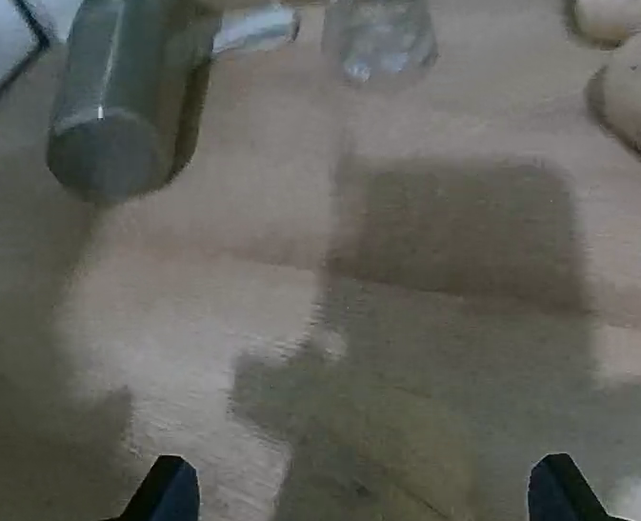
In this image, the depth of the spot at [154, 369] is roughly 253 mm.
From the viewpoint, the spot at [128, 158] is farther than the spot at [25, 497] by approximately 73 mm.
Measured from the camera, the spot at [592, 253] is 223 mm away.
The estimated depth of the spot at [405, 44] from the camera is 323 mm.
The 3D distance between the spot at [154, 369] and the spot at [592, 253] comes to 195 mm.
